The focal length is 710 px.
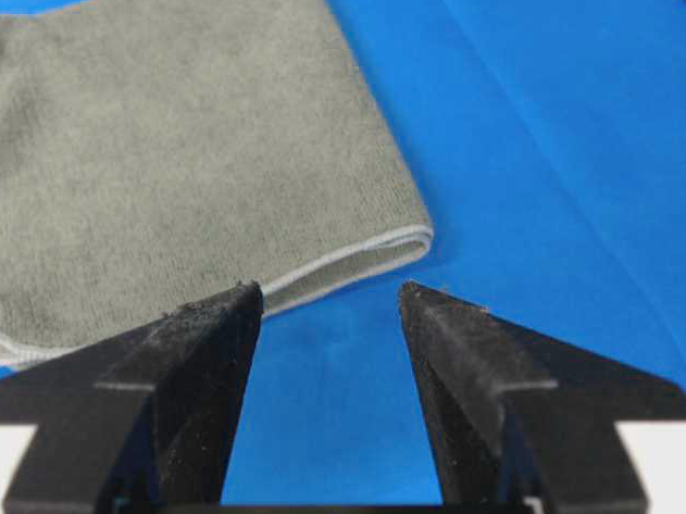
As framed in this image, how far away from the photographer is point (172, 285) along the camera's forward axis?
1.162 feet

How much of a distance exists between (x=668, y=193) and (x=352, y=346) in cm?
18.7

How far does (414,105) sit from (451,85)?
27 millimetres

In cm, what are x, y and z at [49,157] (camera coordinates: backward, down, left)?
(-39.9, -5.7, 16.6)

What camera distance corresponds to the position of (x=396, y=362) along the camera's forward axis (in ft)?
1.12

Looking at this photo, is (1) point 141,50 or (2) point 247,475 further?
(1) point 141,50

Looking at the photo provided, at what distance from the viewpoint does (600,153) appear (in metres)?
0.39

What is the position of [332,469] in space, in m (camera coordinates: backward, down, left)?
(-0.317, 0.096, 0.005)

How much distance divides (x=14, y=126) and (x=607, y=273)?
338mm

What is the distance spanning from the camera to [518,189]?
0.38m

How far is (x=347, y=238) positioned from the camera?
0.35 m

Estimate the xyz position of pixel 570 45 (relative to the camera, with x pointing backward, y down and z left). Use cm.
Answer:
(-43.1, -12.8, -13.8)

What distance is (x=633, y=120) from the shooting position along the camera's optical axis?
400mm

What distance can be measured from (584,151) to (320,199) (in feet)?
0.49

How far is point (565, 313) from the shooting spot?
34.6 centimetres

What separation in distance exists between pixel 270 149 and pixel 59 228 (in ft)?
0.39

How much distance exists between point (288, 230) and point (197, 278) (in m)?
0.05

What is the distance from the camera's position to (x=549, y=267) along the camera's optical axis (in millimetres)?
358

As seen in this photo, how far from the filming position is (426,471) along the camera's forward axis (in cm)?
31.5
